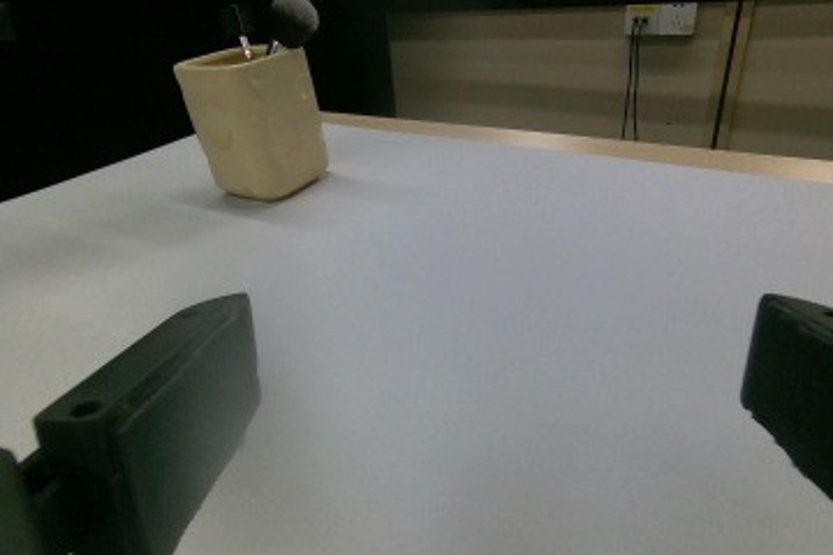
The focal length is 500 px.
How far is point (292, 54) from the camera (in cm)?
38.7
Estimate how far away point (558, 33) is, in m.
1.392
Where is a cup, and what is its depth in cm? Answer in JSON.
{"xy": [251, 100], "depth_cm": 37.0}
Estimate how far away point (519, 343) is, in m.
0.241
